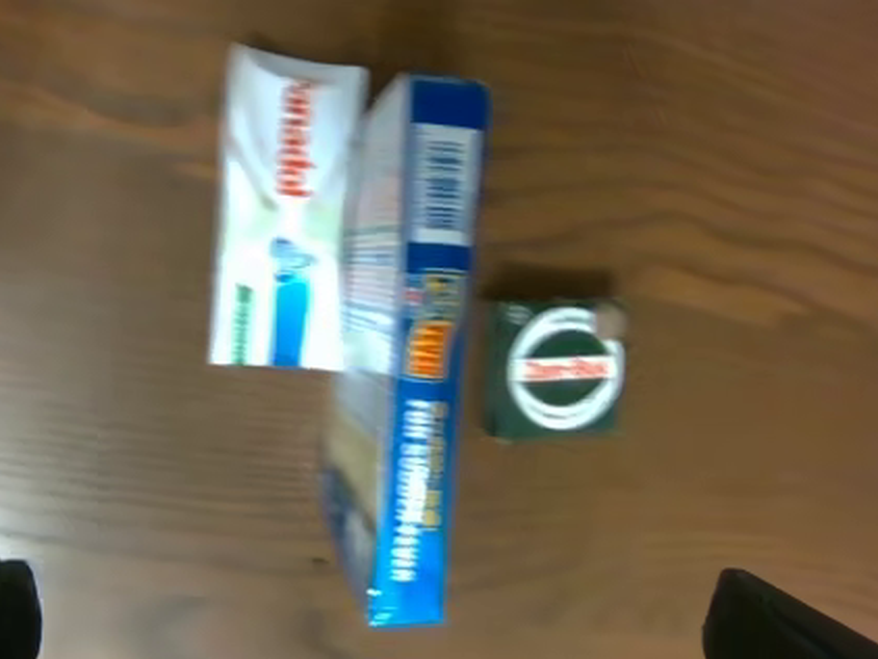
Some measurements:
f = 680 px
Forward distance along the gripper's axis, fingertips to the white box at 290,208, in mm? ~186 mm
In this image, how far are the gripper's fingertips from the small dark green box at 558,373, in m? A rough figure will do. ~0.23 m
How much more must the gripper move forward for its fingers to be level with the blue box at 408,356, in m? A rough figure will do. ~0.11 m
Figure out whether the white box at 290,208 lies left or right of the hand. left
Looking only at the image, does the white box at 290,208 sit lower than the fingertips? no
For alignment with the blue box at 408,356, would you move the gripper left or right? right
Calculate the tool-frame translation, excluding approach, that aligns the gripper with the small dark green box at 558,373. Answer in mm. right by 83 mm, down by 56 mm
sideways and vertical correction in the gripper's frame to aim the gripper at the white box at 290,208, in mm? left by 32 mm, up by 21 mm
